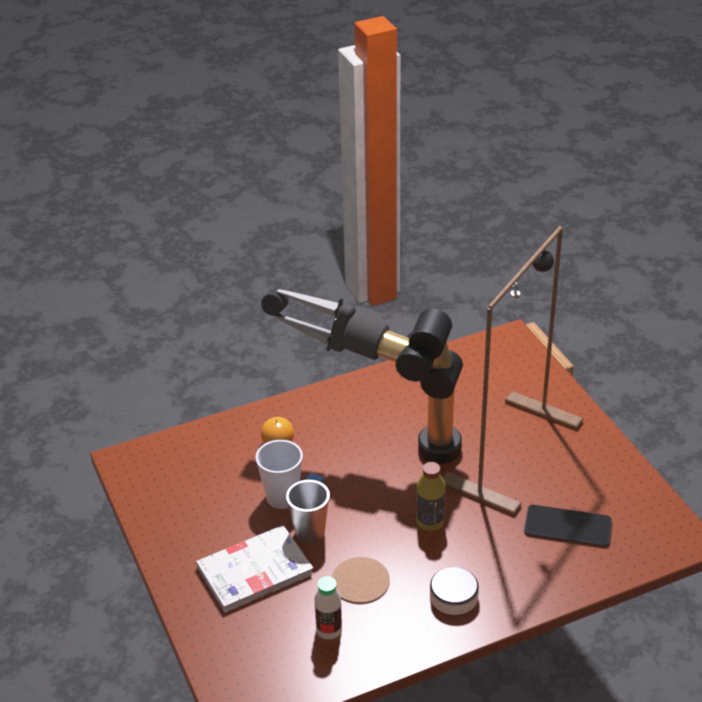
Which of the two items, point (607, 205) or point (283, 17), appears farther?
point (283, 17)

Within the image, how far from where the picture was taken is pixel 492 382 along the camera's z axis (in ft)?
9.153

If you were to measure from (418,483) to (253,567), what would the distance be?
332mm

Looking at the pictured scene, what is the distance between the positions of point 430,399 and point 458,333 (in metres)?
1.611

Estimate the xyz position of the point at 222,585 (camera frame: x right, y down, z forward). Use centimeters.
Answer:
(-22.5, 41.2, 236.4)

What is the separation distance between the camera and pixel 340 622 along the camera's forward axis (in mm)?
2278

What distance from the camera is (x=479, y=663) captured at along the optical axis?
3.177 m

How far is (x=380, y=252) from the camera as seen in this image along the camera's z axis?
4.123 m

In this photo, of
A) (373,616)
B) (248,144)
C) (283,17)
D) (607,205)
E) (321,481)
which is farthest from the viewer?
(283,17)

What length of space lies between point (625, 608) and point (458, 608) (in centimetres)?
111.7

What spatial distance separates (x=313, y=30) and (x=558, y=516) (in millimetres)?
3689

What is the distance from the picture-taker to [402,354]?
243.2 centimetres

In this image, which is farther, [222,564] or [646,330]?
[646,330]

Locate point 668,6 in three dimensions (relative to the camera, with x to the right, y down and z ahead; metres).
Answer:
(1.378, -1.493, 5.829)

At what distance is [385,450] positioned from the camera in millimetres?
2642

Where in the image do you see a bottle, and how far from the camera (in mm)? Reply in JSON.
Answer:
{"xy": [430, 498], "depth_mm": 2422}

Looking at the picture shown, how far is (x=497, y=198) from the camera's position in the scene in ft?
15.429

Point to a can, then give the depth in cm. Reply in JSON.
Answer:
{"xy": [453, 591], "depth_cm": 231.9}

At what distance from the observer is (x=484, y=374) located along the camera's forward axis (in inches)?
92.33
